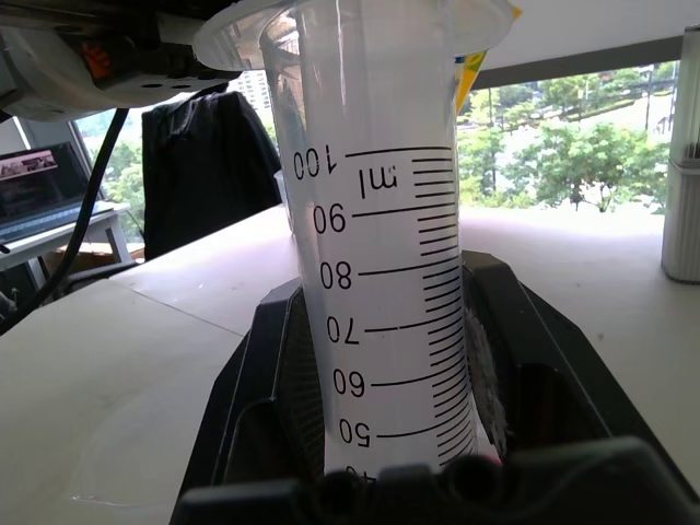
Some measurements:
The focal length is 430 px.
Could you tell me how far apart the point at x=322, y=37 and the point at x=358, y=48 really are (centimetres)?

Somewhere around 0.6 cm.

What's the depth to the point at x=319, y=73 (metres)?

Roughly 0.072 m.

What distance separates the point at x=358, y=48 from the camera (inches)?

Roughly 2.8 in.

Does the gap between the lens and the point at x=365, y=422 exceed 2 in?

Yes

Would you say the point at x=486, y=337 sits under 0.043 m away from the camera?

No

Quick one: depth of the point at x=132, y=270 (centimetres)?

57.1 cm, roughly.

